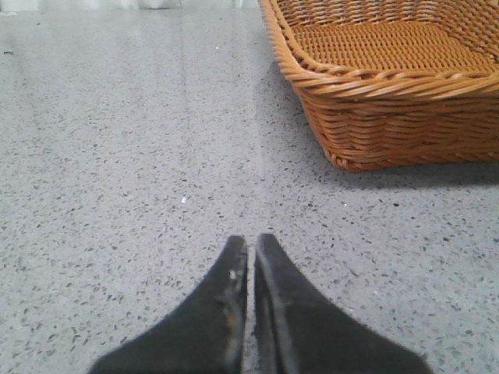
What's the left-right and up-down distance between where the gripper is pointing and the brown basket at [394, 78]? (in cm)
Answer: 6.5 cm right / 5.0 cm up
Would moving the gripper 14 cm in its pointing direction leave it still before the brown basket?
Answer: no
